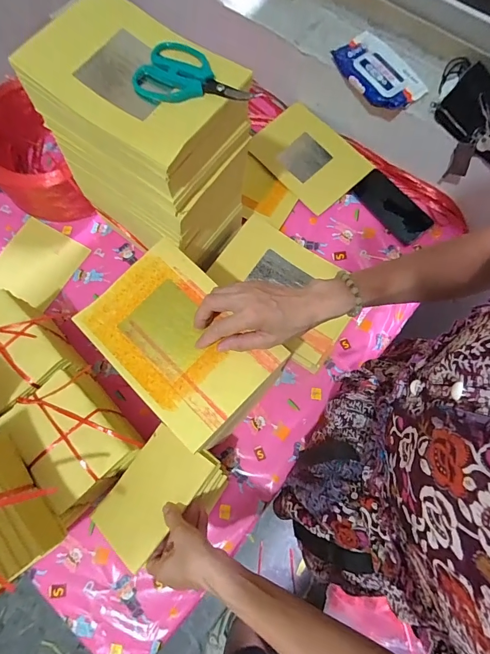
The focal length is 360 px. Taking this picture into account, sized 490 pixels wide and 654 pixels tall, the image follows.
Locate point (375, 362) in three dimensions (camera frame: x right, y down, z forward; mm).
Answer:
(182, 50, 499)

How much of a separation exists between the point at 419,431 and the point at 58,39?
546 mm

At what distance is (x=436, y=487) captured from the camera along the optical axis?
0.218 meters

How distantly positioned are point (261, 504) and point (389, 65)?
31.25 inches

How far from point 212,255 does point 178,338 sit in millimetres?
264

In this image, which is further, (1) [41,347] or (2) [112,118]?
(1) [41,347]

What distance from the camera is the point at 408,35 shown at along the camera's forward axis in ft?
2.068

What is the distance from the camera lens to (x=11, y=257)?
736mm

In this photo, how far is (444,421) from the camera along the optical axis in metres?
0.236

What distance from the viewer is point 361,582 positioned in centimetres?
40.7

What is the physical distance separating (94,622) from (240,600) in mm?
325

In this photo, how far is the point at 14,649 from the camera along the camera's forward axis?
1.134 meters

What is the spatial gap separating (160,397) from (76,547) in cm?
35.2

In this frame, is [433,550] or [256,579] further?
[256,579]

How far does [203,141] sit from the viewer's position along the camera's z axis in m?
0.426

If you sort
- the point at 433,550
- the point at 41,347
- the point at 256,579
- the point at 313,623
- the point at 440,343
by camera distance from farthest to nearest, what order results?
the point at 41,347, the point at 256,579, the point at 313,623, the point at 440,343, the point at 433,550

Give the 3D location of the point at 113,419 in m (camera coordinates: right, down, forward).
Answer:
(-0.200, 0.140, 0.546)

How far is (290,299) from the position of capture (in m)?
0.402

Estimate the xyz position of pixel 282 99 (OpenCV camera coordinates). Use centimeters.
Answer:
(8.4, -51.2, 80.6)

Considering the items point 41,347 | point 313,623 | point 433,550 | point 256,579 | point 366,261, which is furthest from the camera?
point 366,261

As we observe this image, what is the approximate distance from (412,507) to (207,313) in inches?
10.46

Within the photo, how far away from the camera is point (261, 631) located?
352mm

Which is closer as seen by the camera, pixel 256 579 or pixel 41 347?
pixel 256 579
